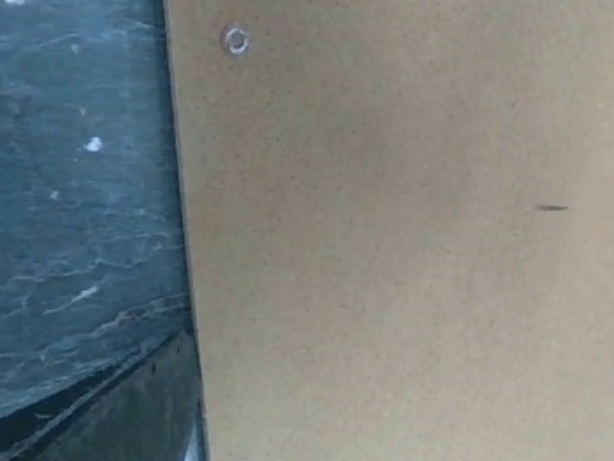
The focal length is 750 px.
- How far does the surface at 367,360 lie from the point of view of this shot? (Unit: centimeters) Tell me briefly.
- The surface at 367,360 sits about 17.9 cm away.
- Estimate the true distance between the surface at 367,360 and the surface at 152,322. (Unit: centimeters) Tell me briefly.
- approx 5.4 cm
- Find the real distance, not the image one, between the surface at 115,399 and the surface at 213,155. (Unit: centimeters) Tell me briefly.
- Just about 5.3 cm.
- Who is nearer to the camera, the surface at 4,133 or the surface at 200,237? Tell me briefly.
- That's the surface at 4,133.
